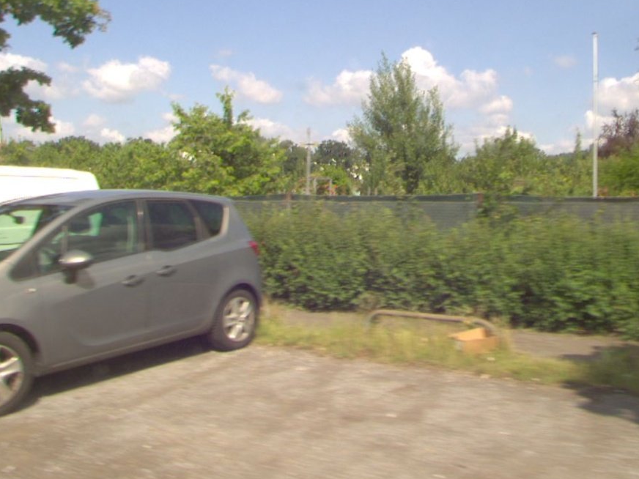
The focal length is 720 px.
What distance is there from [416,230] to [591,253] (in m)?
2.18

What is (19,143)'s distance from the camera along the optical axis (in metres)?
24.9

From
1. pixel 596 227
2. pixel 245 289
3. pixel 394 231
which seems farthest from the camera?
pixel 394 231

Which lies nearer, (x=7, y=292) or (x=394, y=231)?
(x=7, y=292)

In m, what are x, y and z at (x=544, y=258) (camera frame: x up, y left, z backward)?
(-0.22, -2.63, -8.30)

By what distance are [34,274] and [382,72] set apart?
29400 millimetres

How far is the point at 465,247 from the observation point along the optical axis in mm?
8944

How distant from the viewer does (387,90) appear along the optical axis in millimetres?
31944

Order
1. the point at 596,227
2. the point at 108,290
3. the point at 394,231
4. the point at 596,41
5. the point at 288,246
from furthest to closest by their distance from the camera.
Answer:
the point at 596,41 > the point at 288,246 > the point at 394,231 > the point at 596,227 > the point at 108,290

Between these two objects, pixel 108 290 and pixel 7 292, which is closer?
pixel 7 292

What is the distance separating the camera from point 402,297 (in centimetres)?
919

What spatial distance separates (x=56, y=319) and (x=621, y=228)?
6.05 metres

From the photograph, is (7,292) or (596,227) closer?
(7,292)

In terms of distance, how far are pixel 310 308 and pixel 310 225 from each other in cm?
113

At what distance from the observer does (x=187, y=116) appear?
64.1ft

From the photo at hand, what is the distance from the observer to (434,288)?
9.09 m

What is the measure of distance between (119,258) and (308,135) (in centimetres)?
832

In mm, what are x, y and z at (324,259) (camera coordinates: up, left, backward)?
(-257, -73, -9842)

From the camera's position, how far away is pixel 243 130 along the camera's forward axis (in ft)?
67.8

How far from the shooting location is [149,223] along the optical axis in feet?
21.7

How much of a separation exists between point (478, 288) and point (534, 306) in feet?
2.32

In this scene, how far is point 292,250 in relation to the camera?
10300mm

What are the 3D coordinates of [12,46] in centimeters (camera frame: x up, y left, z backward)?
(244, 402, -957)
